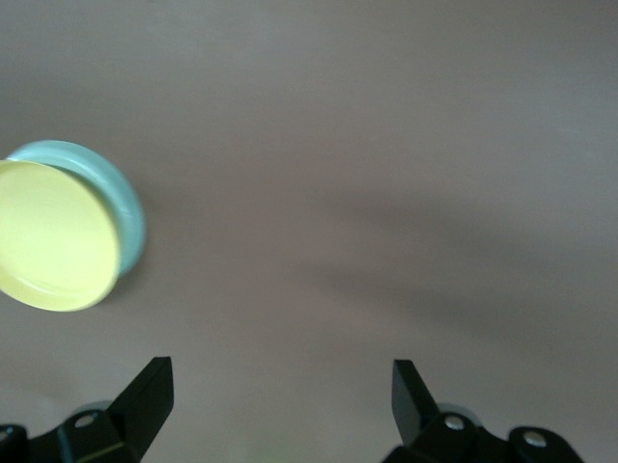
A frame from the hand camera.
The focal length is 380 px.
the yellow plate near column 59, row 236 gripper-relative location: 27.9 cm to the left, 2.4 cm up and 27.4 cm forward.
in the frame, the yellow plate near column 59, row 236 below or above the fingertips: Above.
